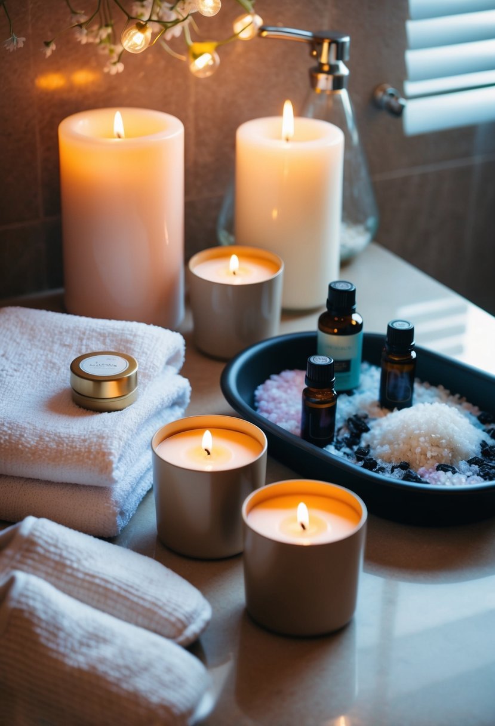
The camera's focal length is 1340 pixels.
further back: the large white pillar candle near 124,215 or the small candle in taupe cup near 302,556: The large white pillar candle.
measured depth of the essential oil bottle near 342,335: 1038 mm.
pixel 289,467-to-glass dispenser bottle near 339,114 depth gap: 219 mm.
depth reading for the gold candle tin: 931 mm.
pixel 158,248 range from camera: 1105 mm.
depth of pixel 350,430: 1003 mm.
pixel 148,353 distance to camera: 995 mm.
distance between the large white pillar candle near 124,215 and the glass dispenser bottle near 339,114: 239 mm.
